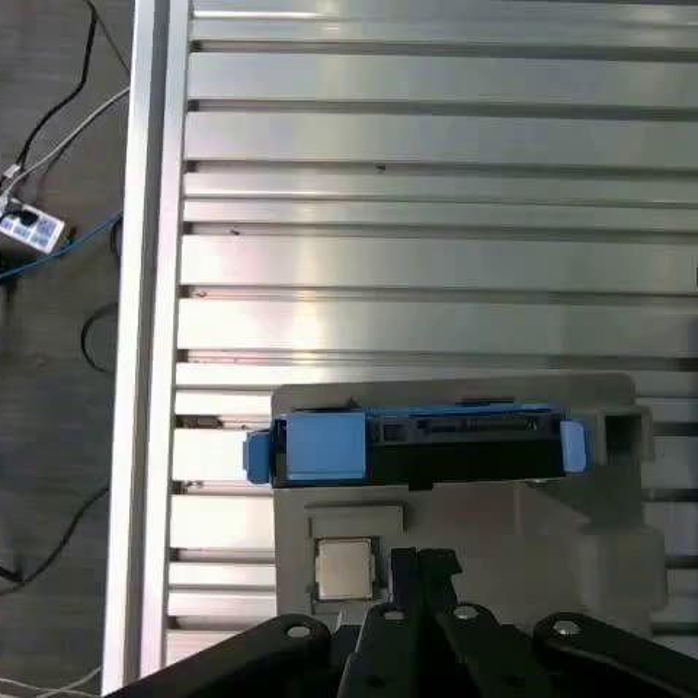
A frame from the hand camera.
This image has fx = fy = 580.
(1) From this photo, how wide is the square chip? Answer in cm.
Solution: 3.3 cm
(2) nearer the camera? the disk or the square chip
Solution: The disk
